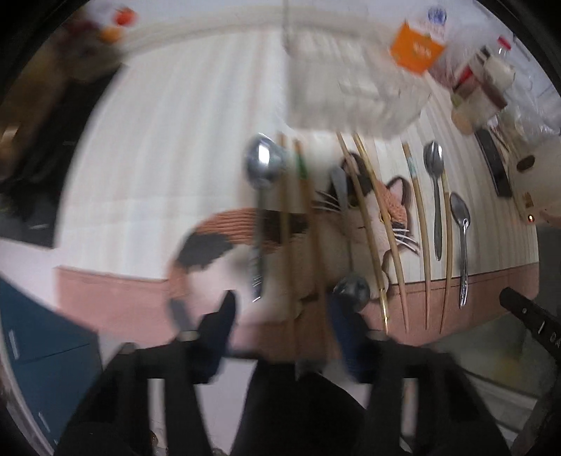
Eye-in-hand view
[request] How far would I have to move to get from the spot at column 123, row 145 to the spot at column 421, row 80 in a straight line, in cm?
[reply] 53.5 centimeters
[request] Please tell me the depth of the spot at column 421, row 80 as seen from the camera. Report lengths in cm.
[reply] 27.1 centimeters
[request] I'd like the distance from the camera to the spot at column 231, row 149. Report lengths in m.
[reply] 0.225 meters
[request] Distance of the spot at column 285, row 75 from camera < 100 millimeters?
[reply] no
